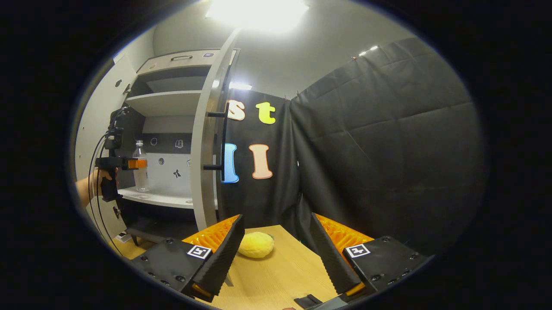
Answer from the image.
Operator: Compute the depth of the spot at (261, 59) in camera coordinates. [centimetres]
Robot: Depth: 136.1 centimetres.
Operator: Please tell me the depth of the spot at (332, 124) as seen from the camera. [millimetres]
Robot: The camera is 834 millimetres from the spot at (332, 124).
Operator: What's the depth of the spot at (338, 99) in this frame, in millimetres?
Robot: It's about 774 millimetres away.
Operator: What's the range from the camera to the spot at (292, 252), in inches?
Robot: It's 21.8 inches away.
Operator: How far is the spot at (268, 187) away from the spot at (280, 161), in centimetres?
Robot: approx 26.0 centimetres
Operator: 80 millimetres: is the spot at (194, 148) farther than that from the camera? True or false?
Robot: True
